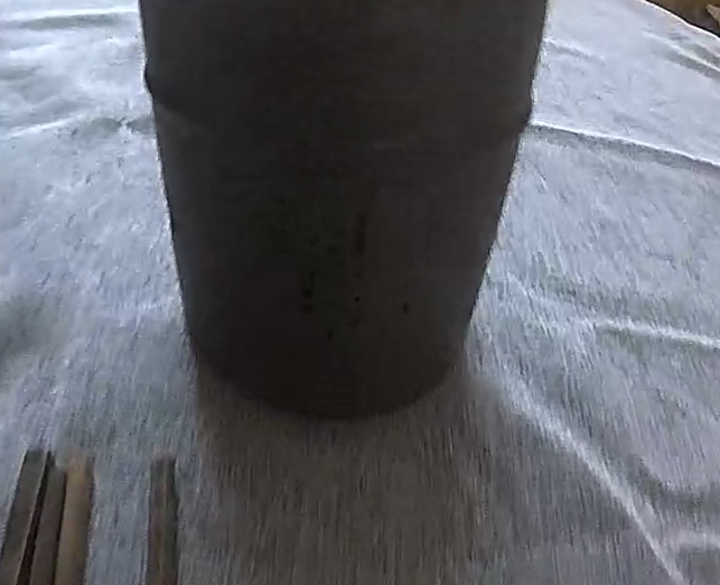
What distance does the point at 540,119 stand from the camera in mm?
288

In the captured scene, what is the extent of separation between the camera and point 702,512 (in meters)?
0.157

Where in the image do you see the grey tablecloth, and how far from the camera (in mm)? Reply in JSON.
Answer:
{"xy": [661, 536], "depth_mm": 151}

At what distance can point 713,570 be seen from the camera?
5.70 inches

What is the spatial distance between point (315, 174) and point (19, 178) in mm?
155

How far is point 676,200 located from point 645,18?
0.262 metres

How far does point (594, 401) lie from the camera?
17.5 centimetres

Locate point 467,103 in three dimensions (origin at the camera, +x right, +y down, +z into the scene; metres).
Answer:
(0.019, -0.031, 0.111)

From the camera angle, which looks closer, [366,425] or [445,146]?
[445,146]

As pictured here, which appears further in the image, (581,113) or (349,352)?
(581,113)

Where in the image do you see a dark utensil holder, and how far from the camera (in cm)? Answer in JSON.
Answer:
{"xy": [336, 177], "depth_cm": 11.6}

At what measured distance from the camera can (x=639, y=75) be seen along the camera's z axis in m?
0.354

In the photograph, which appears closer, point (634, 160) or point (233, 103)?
point (233, 103)

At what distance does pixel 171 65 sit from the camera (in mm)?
114

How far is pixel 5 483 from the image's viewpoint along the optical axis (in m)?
0.136

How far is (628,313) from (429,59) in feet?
0.431

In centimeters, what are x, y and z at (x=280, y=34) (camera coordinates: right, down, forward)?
(-0.9, -3.9, 9.7)

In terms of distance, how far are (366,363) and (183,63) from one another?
7.3 centimetres

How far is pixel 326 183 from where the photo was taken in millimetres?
117
